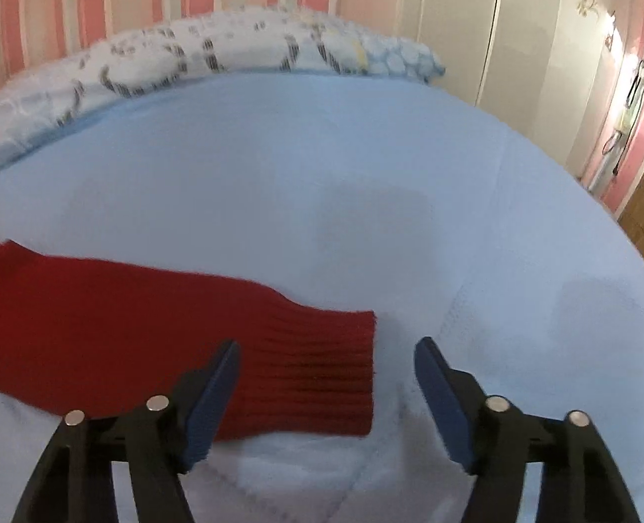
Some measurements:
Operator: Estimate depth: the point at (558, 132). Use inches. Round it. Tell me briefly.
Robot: 44 in from the camera.
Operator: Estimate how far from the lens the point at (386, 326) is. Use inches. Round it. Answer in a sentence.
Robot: I'd estimate 7 in.
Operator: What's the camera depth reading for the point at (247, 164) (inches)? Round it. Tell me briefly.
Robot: 11 in, roughly.
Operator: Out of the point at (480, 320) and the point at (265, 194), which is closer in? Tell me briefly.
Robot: The point at (480, 320), it seems.
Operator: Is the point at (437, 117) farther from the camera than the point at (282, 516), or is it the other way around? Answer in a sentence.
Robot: The point at (437, 117), it's more distant.
